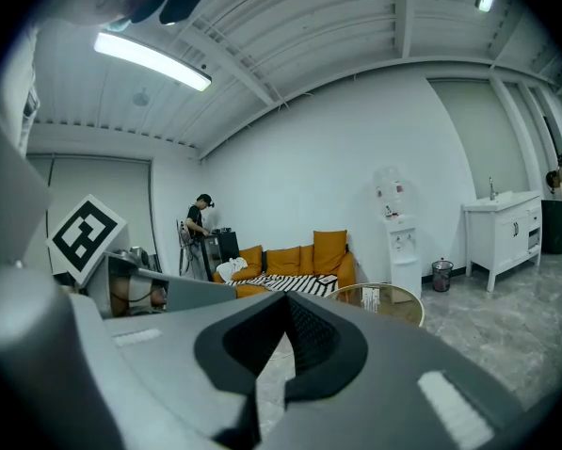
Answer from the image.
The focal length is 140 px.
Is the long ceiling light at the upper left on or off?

It is on.

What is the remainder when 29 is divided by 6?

The remainder is 5, because 6 times 4 is 24 and 29 minus 24 is 5.

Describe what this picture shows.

A wide-angle view past a gripper's jaws shows a white-walled room with an orange sofa, a water dispenser, a white sink cabinet and a person in dark clothes standing near the back.

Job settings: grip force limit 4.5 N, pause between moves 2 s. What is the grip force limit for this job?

4.5 N

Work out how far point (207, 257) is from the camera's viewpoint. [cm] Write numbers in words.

One hundred seventy-one centimetres.

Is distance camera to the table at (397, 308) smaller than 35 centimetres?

No.

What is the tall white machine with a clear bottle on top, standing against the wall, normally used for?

It is normally used for dispensing drinking water.

